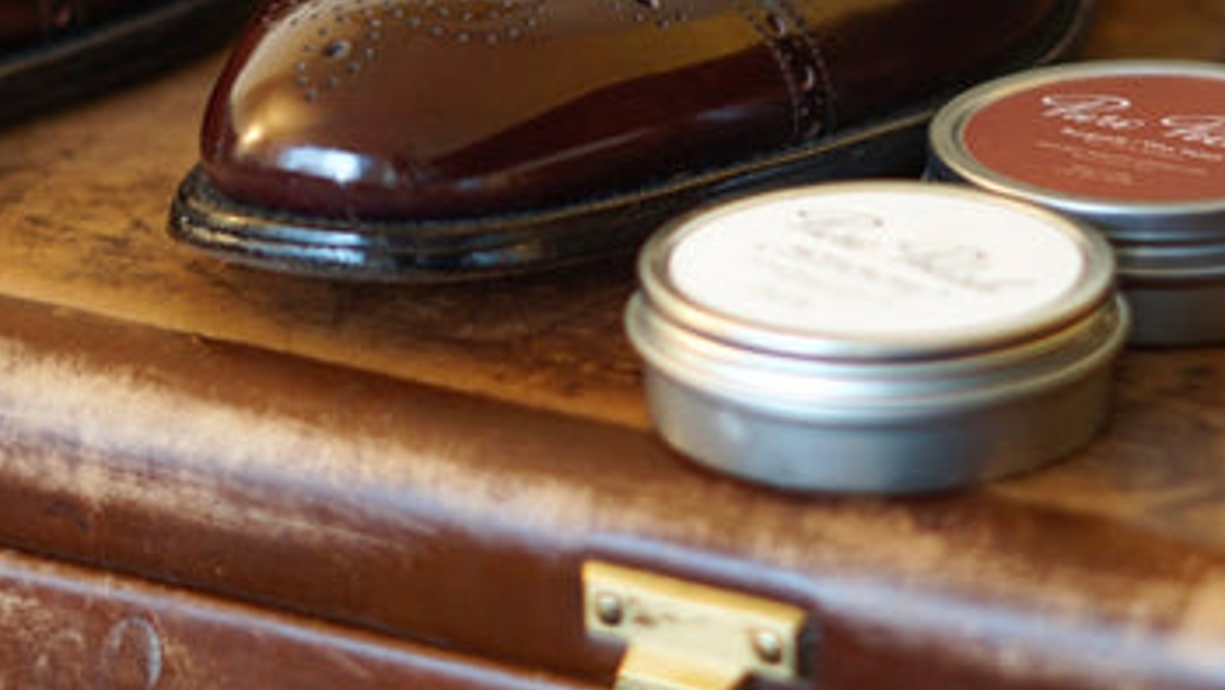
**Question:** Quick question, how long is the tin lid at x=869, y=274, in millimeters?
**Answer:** 68 millimeters

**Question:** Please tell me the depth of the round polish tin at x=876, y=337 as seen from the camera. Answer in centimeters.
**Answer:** 60.2 centimeters

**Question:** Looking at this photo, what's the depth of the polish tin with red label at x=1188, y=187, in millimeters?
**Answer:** 652 millimeters

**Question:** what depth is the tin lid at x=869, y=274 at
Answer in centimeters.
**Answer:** 62.4 centimeters

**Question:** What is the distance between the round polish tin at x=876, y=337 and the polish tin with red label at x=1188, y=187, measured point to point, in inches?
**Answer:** 2.9 inches

